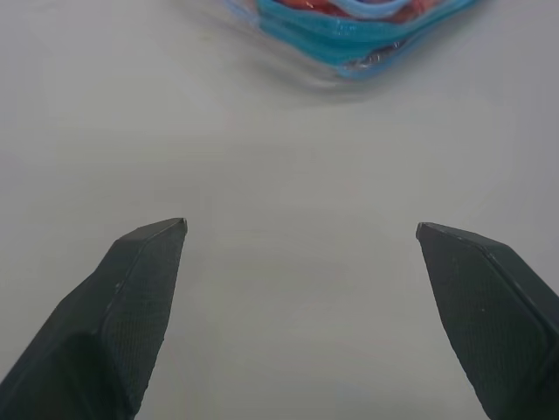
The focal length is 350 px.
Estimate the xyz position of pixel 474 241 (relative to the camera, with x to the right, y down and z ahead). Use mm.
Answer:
(44, 7, 76)

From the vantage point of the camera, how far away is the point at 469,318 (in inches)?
2.86

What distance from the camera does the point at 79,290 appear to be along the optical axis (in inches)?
2.40

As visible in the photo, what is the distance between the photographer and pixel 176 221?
9.5 centimetres

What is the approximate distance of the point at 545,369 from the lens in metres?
0.055

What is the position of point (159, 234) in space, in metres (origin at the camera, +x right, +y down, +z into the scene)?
(-0.028, 0.005, 0.080)

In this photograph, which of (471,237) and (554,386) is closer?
(554,386)

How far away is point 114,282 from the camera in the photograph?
62mm

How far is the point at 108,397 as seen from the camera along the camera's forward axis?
0.061 m

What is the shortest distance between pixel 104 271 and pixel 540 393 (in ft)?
0.260

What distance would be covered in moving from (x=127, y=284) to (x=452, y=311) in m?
0.071

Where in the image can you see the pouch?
(349, 36)

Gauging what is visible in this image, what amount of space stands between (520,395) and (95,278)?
0.079m

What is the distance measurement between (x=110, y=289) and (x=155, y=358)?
0.83 inches

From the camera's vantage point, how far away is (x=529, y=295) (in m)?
0.061

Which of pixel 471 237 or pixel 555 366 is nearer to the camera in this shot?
pixel 555 366

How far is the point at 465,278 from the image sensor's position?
0.076 m
